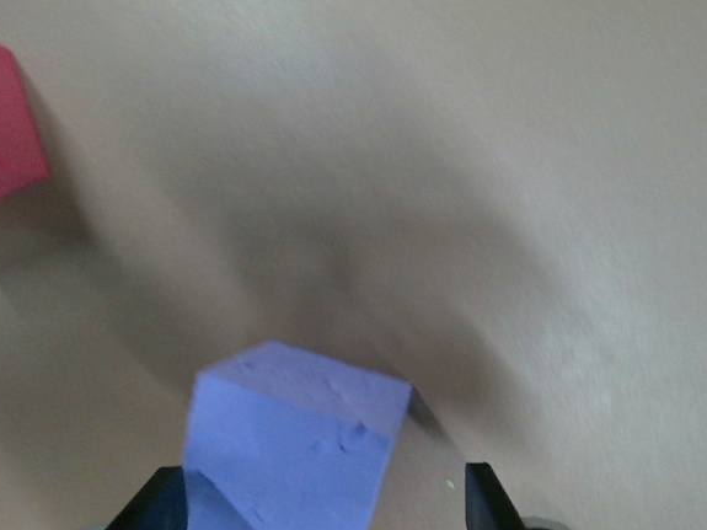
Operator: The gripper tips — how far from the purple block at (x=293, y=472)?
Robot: That's about 0.032 m.
